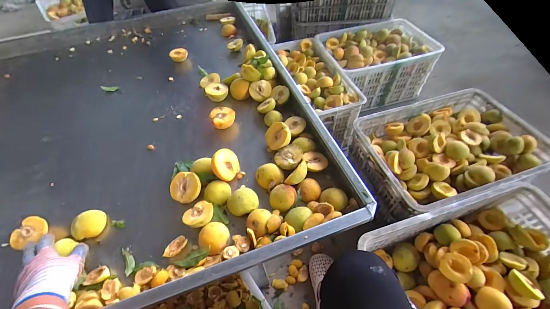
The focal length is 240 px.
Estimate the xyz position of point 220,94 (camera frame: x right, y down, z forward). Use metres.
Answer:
(-0.159, -0.174, 0.691)

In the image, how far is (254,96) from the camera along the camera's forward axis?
0.698m

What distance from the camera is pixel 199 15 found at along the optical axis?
104.2 cm

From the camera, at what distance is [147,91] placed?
2.554ft

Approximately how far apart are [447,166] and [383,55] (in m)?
0.576

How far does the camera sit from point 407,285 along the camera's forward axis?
26.80 inches

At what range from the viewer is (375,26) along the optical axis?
1.167 metres

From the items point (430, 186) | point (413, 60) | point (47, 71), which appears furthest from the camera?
point (413, 60)

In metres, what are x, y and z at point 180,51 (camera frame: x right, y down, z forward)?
(-0.342, -0.374, 0.865)

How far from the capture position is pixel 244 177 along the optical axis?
0.559 metres

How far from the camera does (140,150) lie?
640mm

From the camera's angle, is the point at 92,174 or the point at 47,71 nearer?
the point at 92,174

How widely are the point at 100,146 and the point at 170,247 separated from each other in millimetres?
400

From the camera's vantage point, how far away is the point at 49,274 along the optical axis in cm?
36.0

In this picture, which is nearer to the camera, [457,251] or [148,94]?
[457,251]

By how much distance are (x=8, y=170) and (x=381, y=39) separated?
142.6 cm

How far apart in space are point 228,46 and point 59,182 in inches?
25.73

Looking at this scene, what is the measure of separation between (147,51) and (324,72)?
0.722m

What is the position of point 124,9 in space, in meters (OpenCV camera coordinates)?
(-1.288, -1.242, 2.033)

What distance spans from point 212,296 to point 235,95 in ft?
1.760

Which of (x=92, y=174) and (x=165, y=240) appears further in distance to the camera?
(x=92, y=174)

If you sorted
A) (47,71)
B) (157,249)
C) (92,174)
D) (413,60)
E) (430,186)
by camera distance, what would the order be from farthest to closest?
(413,60)
(47,71)
(430,186)
(92,174)
(157,249)

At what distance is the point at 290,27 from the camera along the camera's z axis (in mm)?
1557
